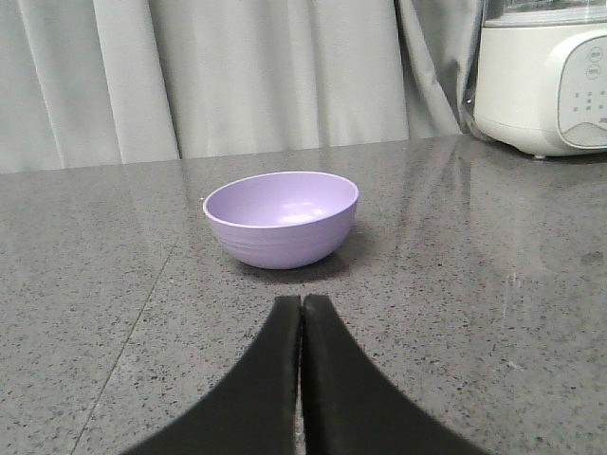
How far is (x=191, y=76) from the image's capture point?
75.5cm

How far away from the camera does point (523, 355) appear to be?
283 mm

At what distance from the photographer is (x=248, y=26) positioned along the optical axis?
721 millimetres

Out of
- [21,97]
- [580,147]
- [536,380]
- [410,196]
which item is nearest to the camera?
[536,380]

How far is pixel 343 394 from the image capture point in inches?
2.95

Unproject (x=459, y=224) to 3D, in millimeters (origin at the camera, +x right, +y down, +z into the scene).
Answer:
(152, 11, 464)

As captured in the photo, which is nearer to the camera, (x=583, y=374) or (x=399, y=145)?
(x=583, y=374)

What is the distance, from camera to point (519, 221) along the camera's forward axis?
18.10 inches

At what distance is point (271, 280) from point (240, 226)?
62 millimetres

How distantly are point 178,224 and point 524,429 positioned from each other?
0.387m

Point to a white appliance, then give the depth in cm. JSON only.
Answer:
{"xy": [544, 76], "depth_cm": 56.5}

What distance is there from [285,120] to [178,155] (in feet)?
0.604

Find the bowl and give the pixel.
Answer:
(281,218)

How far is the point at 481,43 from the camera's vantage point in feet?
2.239

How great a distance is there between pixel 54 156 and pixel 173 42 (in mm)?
276

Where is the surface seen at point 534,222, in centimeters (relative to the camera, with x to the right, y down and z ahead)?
(22.0, 0.9, 45.5)

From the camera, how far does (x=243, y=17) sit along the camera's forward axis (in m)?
0.716

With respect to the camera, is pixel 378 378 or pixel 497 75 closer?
pixel 378 378

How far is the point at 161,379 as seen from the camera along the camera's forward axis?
0.290 m
